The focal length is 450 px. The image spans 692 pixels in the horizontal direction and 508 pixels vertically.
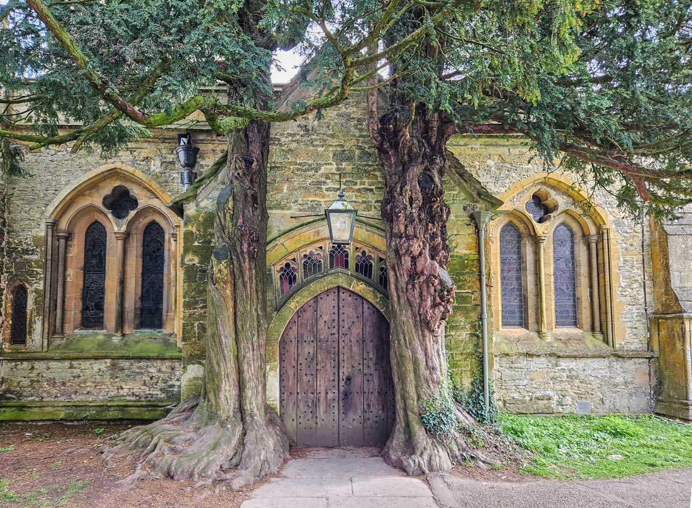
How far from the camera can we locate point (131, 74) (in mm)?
4773

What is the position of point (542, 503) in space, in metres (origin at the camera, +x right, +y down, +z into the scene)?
(2.01, 2.56, 4.56)

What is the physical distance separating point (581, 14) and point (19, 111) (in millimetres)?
10007

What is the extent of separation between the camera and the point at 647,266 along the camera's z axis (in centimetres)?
895

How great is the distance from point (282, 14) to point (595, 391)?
8.51m

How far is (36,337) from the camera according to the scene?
27.5 feet

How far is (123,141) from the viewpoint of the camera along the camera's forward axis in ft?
22.0

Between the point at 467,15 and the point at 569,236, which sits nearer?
the point at 467,15

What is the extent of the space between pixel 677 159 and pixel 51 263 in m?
10.7

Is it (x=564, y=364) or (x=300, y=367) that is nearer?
(x=300, y=367)

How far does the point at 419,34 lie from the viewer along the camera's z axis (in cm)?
414

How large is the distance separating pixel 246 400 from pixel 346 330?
5.79 ft

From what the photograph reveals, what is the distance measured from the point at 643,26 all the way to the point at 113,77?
5.95 meters

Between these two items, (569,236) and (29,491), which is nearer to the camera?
(29,491)

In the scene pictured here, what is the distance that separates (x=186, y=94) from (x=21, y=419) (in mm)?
7156

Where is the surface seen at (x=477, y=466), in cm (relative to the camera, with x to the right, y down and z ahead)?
(160, 259, 542)

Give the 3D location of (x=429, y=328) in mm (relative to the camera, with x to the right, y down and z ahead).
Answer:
(1108, 993, 5918)

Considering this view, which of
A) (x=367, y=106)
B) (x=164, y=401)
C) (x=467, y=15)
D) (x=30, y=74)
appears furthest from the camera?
(x=164, y=401)

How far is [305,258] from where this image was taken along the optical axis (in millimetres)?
6691

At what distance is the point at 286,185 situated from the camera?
6.76 m

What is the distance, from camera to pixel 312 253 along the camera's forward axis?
670 centimetres

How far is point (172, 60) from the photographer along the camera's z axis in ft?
14.4

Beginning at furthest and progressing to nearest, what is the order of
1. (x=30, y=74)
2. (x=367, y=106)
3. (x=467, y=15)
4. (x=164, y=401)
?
(x=164, y=401) > (x=367, y=106) > (x=30, y=74) > (x=467, y=15)
